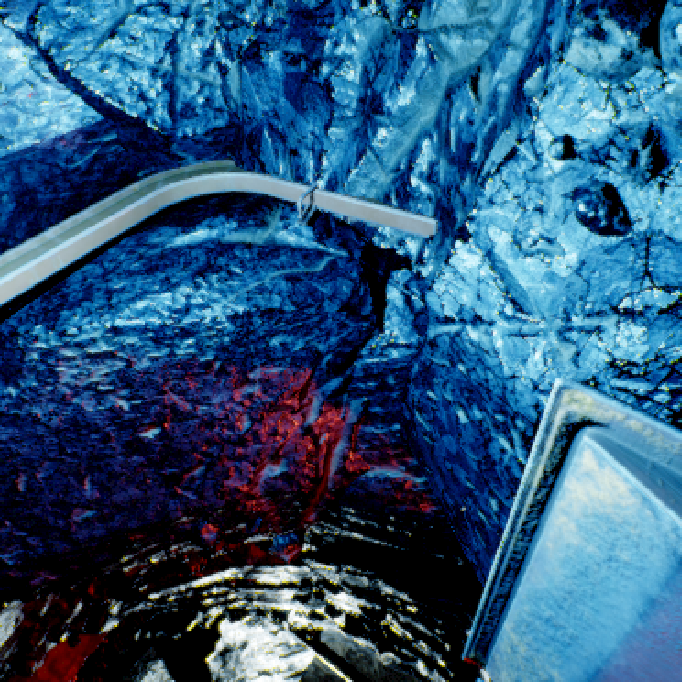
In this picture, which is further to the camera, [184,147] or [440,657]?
[440,657]

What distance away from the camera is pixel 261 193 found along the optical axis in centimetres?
381

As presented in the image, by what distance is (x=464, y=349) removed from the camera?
1981mm

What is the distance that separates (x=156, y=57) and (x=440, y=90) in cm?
155

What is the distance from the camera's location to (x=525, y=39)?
253 centimetres

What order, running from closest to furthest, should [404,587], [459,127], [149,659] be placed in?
[459,127] → [404,587] → [149,659]

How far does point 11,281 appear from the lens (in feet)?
9.05

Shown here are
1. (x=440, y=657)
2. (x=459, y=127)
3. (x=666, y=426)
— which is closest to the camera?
(x=666, y=426)

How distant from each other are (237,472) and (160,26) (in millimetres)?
2560

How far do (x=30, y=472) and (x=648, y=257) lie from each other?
333 centimetres

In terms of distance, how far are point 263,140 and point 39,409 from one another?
6.45 ft

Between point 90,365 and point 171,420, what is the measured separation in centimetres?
55

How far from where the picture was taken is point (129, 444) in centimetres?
338

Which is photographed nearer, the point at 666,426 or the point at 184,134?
the point at 666,426

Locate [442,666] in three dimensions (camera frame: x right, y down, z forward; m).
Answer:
(1.06, 3.45, 6.49)

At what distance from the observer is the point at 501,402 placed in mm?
1880

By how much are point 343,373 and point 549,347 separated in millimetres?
1890

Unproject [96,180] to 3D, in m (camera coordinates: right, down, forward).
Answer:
(-1.53, -1.00, 3.54)

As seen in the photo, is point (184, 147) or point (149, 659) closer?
point (184, 147)

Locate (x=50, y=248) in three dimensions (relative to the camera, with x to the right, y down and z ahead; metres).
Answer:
(-1.51, -0.48, 2.94)

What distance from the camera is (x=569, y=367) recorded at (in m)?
1.62

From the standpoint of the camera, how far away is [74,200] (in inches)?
142

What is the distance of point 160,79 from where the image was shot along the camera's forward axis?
315cm
